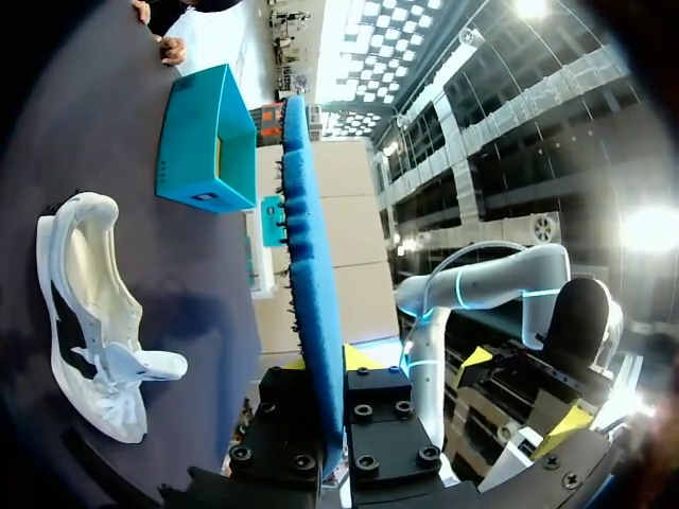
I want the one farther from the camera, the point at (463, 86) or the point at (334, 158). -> The point at (463, 86).
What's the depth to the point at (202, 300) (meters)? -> It's 0.50 m away.
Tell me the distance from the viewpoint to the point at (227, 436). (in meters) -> Estimated at 0.41 m.
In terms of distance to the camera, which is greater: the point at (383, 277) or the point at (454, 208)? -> The point at (454, 208), by depth.
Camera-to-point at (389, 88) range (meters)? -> I'd say 6.17 m.
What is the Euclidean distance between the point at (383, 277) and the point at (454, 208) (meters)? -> I get 4.35 m.
